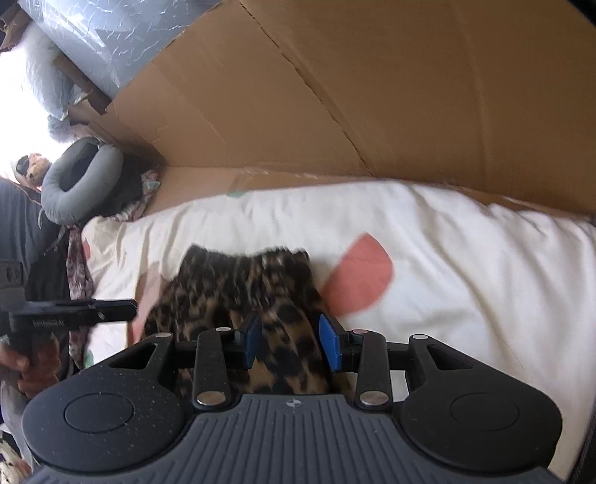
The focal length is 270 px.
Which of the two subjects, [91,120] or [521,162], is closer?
[521,162]

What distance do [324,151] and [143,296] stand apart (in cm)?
30.6

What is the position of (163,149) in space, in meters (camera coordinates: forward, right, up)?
(0.506, -0.273, 0.218)

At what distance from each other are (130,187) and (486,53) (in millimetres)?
665

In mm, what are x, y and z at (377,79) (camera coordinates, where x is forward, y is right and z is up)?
(148, 54, 113)

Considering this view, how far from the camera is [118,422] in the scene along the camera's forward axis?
4.2 centimetres

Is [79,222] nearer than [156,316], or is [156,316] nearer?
[156,316]

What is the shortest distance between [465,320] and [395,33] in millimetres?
170

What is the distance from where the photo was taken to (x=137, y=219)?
1.735ft

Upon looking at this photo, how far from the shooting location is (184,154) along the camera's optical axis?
474 mm

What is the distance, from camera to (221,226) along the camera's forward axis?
32.5cm

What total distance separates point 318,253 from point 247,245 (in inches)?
3.44

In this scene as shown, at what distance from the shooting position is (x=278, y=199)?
0.296m

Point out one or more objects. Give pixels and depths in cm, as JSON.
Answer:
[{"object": "grey neck pillow", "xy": [75, 185], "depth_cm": 48.6}]

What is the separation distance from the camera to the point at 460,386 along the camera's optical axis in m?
0.055

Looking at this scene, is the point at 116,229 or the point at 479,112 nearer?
the point at 479,112

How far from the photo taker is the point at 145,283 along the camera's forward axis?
36.2cm

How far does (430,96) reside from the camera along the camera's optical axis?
13.7 cm
